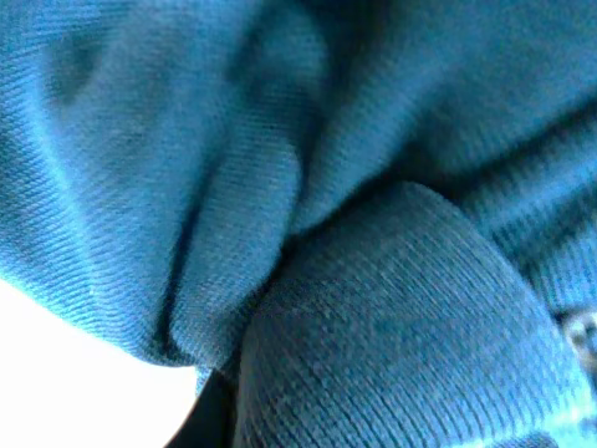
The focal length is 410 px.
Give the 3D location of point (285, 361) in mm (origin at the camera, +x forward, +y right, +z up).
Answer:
(65, -2, -22)

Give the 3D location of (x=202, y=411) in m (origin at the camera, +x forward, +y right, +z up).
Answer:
(0.063, -0.016, -0.030)

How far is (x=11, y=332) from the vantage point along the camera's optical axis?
0.093 m

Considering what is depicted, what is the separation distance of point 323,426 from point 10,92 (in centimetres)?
7.4

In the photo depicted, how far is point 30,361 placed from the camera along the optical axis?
0.097 meters

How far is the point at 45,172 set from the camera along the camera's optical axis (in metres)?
0.068

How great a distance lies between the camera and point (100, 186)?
70mm

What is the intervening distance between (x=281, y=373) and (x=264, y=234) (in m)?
0.024

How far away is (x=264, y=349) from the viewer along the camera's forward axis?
0.222ft

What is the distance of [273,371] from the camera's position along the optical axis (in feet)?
0.211

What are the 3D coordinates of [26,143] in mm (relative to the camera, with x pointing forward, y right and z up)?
(66, -47, 14)

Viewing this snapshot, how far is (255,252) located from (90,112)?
0.038 m

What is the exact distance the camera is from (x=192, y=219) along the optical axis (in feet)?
0.252

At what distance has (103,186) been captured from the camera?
7.0 cm

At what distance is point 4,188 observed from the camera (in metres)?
0.068
